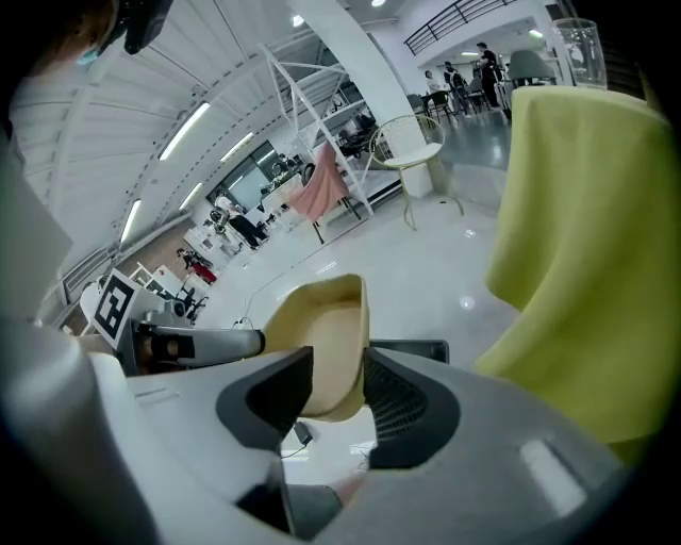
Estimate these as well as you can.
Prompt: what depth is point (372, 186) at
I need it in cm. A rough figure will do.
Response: 171 centimetres.

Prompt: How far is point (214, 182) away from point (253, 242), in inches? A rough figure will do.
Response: 132 inches.

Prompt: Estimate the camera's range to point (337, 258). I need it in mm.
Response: 1425 millimetres.

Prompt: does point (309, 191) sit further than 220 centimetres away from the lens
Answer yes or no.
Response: No.

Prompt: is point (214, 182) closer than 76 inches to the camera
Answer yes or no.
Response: No.

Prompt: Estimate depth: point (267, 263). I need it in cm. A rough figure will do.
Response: 247 centimetres.

